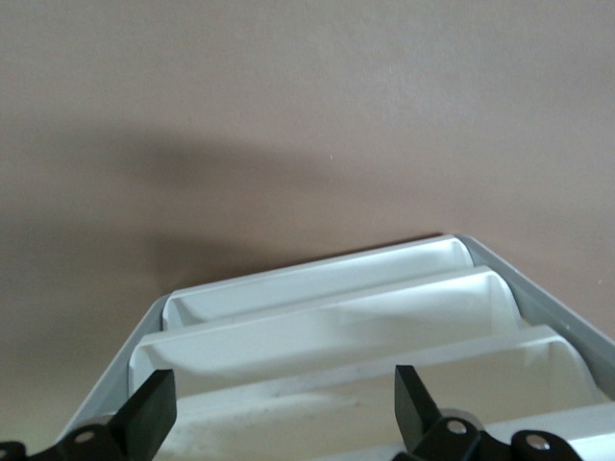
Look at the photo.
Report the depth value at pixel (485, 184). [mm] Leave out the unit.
317

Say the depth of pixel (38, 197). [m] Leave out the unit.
0.298

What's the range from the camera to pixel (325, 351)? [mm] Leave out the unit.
258

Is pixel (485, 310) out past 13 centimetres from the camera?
yes

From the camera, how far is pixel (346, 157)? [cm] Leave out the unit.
30.2

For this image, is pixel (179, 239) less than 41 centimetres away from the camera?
yes

